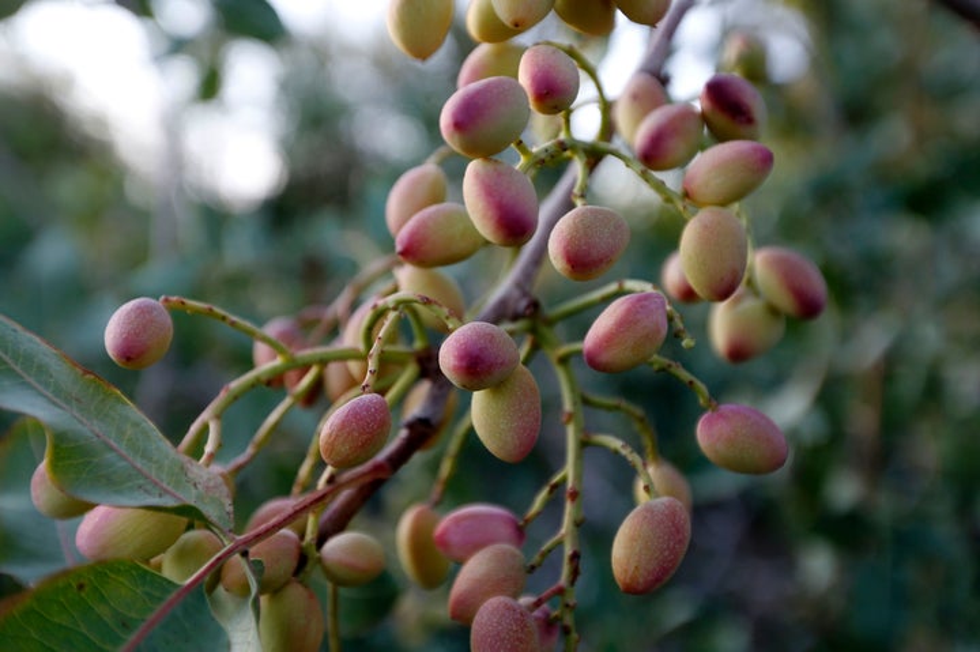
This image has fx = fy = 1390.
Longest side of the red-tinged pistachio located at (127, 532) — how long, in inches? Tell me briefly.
Somewhere around 0.9 inches.
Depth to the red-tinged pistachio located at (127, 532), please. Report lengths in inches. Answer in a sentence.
The depth is 10.9 inches.
